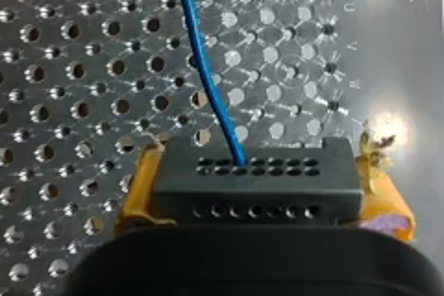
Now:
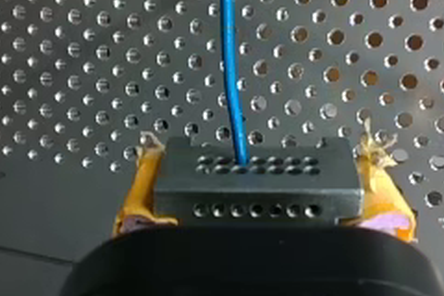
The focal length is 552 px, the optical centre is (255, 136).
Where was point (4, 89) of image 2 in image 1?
out of view
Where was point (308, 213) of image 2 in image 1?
moved
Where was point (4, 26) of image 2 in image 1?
out of view
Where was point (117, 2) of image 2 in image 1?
out of view
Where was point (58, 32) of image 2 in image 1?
out of view
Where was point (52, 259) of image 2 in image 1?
out of view
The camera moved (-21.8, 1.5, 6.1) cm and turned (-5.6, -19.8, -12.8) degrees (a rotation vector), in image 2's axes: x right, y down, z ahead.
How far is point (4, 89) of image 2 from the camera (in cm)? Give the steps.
In image 1: out of view, so can't triangulate
Depth by eye ~ 36.2 cm
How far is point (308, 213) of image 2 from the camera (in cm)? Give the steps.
In image 1: it moved, so can't triangulate
Depth by eye ~ 11.3 cm
